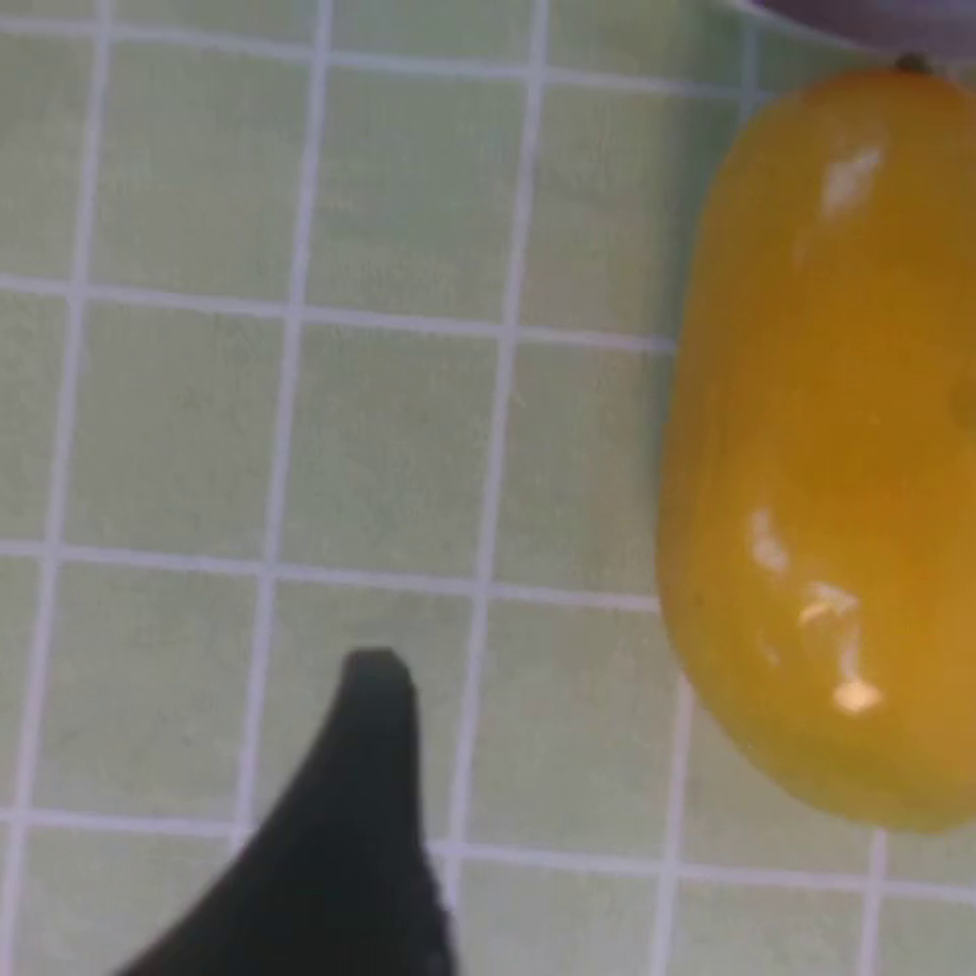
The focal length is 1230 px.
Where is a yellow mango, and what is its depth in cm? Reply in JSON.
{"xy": [816, 560], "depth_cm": 19.1}
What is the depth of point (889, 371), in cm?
18.8
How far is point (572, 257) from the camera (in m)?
0.242
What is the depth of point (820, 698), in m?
0.192
